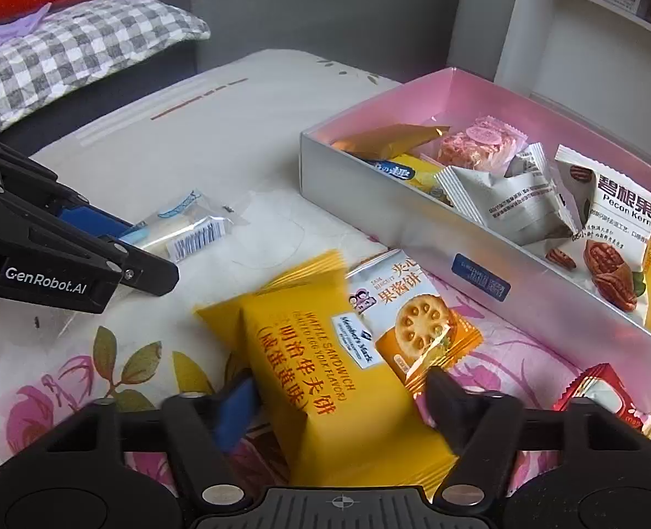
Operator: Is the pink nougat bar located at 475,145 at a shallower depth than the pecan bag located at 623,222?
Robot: no
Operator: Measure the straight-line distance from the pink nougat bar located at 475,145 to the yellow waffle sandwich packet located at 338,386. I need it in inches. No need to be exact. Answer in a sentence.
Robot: distance from the pink nougat bar located at 475,145 to the yellow waffle sandwich packet located at 338,386 is roughly 8 inches
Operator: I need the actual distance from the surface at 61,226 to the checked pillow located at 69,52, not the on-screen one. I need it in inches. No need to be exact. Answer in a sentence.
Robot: A string stretched from the surface at 61,226 to the checked pillow located at 69,52 would measure 13 inches.
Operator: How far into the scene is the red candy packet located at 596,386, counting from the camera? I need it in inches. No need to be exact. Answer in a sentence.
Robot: The distance between the camera and the red candy packet located at 596,386 comes out to 5 inches.
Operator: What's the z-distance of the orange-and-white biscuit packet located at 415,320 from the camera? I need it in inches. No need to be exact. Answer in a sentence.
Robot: From where the picture was taken, the orange-and-white biscuit packet located at 415,320 is about 7 inches away.
